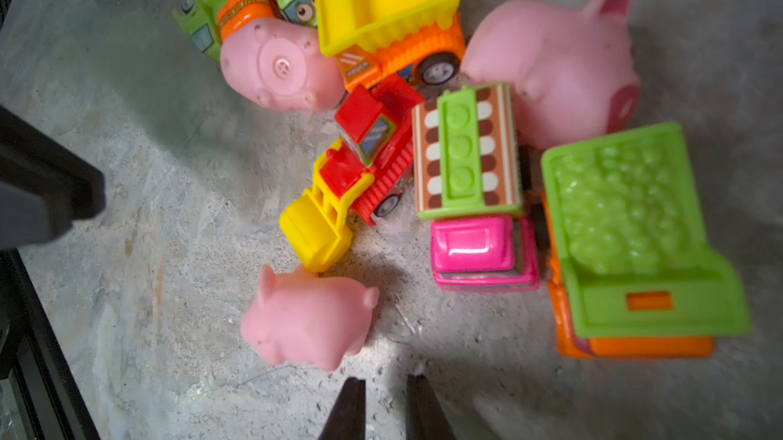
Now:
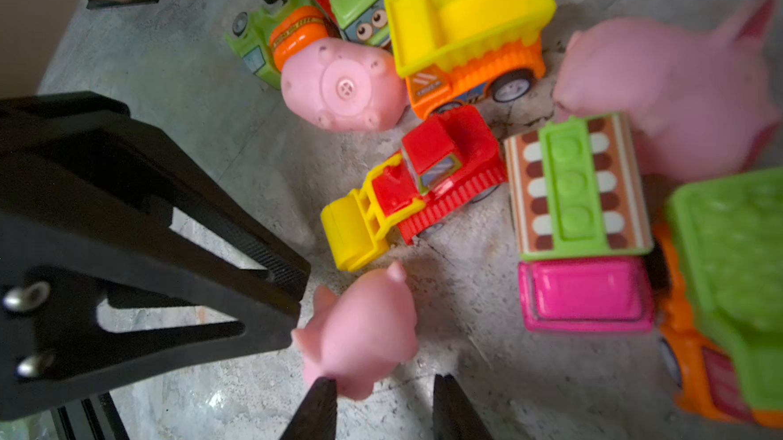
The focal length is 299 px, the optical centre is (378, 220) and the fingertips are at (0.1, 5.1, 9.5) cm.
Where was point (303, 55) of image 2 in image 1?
[241, 33]
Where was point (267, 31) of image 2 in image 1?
[214, 10]
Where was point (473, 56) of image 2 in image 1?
[394, 38]
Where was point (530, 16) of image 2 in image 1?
out of view
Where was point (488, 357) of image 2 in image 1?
[411, 323]
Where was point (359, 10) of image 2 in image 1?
out of view
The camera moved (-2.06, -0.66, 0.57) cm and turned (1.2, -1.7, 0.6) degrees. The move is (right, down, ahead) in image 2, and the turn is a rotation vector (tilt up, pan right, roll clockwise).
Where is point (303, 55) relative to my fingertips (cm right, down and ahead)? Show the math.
In image 1: (241, 33)
Lens distortion: small
Corrected for the turn = (241, 33) rotated by (-1.2, 1.7, -0.6) degrees = (251, 45)
Parallax in x = 251 - 303 = -52 px
Pixels from centre = 251 - 378 = -127 px
Depth = (focal length * move right - pixels from centre * move ahead) / parallax = (299 * (-2.06) - (-127) * 0.57) / (-52) = (-615.94 - (-72.39)) / (-52) = -543.55 / (-52) = 10.5 cm
Right of the camera ~ -2.6 cm
Down from the camera ~ -5.4 cm
From the fingertips = (right, down, depth) - fingertips = (-2.6, -5.4, 10.5) - (0.1, 5.1, 9.5) = (-2.7, -10.5, 1.0) cm
Is that point where the fingertips would close? no
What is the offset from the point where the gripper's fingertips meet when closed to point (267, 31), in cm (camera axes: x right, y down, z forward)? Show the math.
In image 1: (214, 10)
Lens distortion: small
Corrected for the turn = (214, 10) rotated by (-1.2, 1.7, -0.6) degrees = (225, 24)
Parallax in x = 225 - 267 = -42 px
Pixels from centre = 225 - 378 = -153 px
Depth = (focal length * move right - pixels from centre * move ahead) / parallax = (299 * (-2.06) - (-153) * 0.57) / (-42) = (-615.94 - (-87.21)) / (-42) = -528.73 / (-42) = 12.6 cm
Right of the camera ~ -4.7 cm
Down from the camera ~ -7.5 cm
From the fingertips = (right, down, depth) - fingertips = (-4.7, -7.5, 12.6) - (0.1, 5.1, 9.5) = (-4.8, -12.6, 3.1) cm
Is that point where the fingertips would close? no
